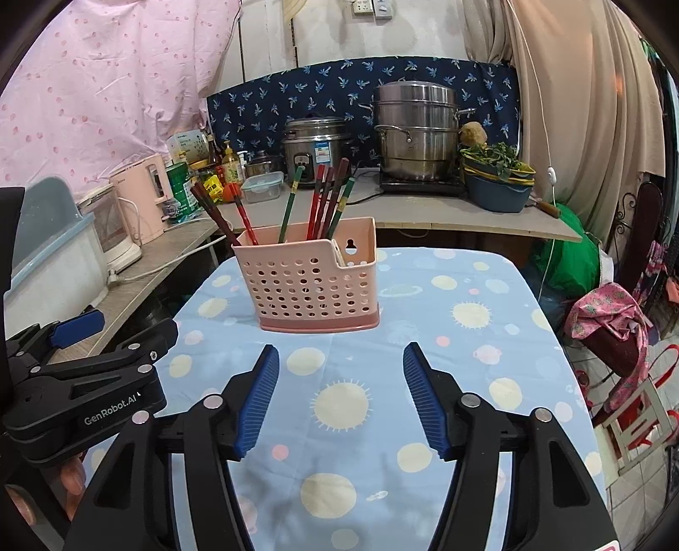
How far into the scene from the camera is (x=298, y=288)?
342 mm

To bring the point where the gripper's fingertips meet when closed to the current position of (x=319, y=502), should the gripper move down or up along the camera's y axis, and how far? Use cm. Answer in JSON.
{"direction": "down", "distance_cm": 17.1}

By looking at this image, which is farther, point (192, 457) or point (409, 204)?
point (409, 204)

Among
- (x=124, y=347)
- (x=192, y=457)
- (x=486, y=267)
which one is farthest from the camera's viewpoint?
(x=486, y=267)

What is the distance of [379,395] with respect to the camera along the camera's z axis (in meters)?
0.283

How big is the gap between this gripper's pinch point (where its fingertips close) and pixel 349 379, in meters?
0.195

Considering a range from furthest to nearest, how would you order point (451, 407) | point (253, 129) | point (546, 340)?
point (253, 129) > point (546, 340) > point (451, 407)

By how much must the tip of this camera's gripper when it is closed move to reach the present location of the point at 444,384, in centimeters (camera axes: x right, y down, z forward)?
(3.4, -0.3, -4.9)

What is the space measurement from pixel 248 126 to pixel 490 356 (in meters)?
1.302

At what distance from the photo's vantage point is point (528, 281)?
0.799 metres

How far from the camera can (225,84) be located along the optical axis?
96.3 cm

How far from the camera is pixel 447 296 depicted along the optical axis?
413mm

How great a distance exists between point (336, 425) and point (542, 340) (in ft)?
1.040

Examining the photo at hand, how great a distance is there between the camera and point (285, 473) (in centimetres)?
21.4

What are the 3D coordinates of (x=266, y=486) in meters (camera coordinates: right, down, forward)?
(-0.076, 0.205, 0.201)

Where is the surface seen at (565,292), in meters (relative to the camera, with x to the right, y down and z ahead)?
(0.813, 0.028, 0.697)

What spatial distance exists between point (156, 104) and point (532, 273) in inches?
63.31

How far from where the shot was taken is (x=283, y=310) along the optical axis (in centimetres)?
37.0

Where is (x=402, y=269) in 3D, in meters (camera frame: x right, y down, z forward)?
(0.116, -0.030, 0.495)

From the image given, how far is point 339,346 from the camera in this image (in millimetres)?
355

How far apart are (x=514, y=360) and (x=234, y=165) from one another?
3.744 ft

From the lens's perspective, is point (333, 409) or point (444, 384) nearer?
point (444, 384)

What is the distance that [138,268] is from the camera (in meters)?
0.493

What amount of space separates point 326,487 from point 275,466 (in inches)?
2.30

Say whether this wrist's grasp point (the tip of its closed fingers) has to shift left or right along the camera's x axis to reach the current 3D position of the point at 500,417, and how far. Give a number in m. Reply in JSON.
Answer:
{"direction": "right", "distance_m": 0.046}

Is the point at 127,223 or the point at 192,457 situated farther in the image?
the point at 127,223

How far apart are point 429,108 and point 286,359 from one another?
28.96 inches
